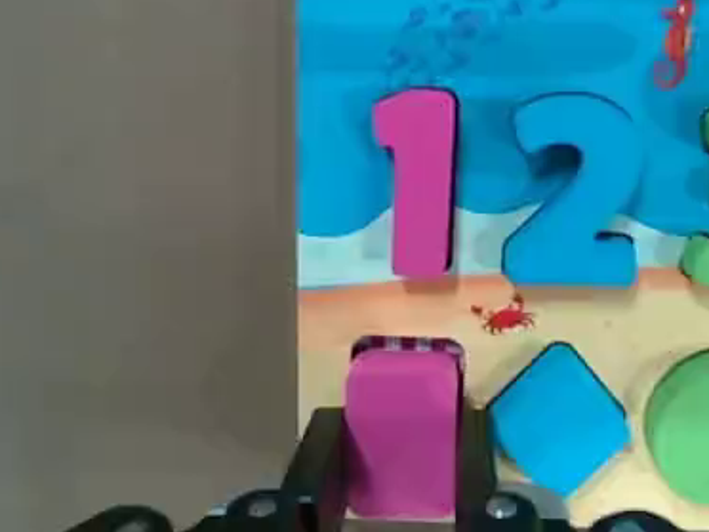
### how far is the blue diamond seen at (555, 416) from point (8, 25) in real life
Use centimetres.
13.9 centimetres.

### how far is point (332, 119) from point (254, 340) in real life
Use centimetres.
5.4 centimetres.

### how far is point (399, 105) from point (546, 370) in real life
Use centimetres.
6.2 centimetres.

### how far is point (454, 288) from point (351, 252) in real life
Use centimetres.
2.2 centimetres.

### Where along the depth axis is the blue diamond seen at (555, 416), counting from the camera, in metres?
0.154 metres.

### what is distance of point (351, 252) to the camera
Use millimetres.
153 millimetres.

